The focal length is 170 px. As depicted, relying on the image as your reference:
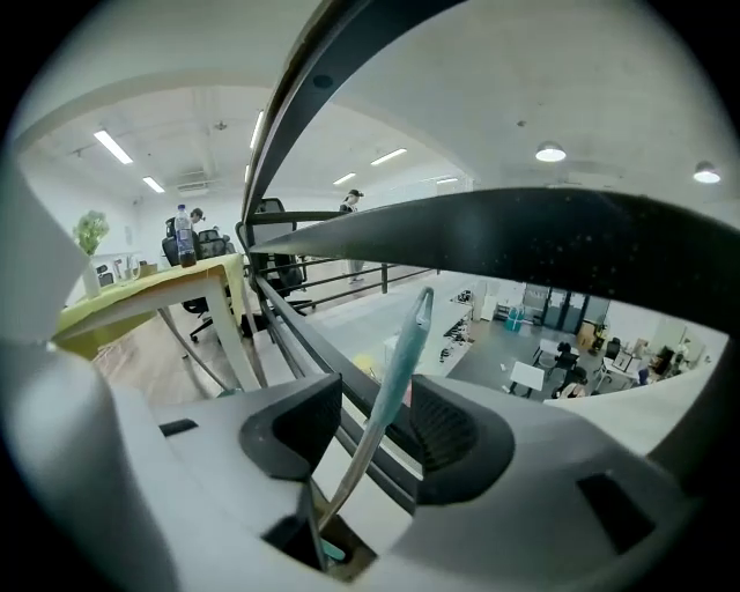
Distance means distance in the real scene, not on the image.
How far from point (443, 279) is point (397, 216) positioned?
2.911 meters

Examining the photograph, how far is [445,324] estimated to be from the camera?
334.1 centimetres

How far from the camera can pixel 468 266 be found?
0.063 meters

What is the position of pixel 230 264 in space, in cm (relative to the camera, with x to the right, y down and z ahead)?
(-45.7, -8.2, 45.3)

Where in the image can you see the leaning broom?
(404, 335)

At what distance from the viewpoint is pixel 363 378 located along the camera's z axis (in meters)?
0.195

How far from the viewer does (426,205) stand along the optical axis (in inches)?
2.59

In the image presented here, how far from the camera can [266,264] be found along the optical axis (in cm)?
131.2

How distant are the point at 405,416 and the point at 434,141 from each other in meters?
3.144

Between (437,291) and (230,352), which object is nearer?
(230,352)

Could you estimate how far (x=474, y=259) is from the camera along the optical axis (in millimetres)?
60

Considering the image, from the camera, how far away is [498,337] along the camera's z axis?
4876mm

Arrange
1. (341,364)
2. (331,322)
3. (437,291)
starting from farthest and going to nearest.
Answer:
(437,291)
(331,322)
(341,364)

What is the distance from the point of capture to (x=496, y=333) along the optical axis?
5.054m

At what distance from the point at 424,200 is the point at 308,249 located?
14.8 cm

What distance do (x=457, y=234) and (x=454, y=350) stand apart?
453.6cm

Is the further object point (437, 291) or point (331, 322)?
point (437, 291)

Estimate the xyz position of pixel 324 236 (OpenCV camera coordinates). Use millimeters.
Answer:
(-43, -45, 139)
